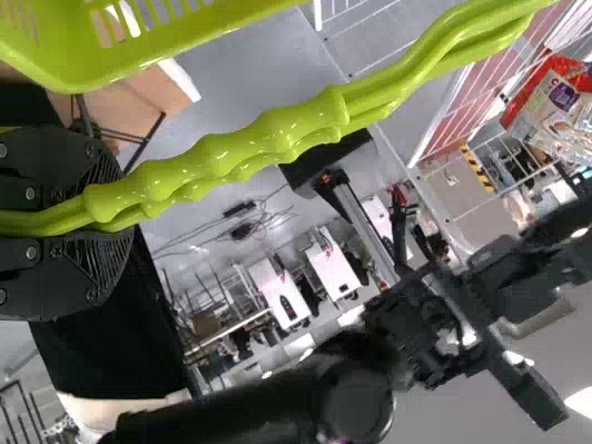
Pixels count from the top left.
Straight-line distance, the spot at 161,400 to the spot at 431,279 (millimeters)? about 1072 mm
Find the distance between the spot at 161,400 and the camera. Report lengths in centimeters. about 123.8 cm
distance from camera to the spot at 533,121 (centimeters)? about 55.6 cm
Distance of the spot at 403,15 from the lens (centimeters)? about 69.9 cm
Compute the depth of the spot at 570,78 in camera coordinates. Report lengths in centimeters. about 49.8 cm
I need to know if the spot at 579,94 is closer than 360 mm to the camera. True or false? false
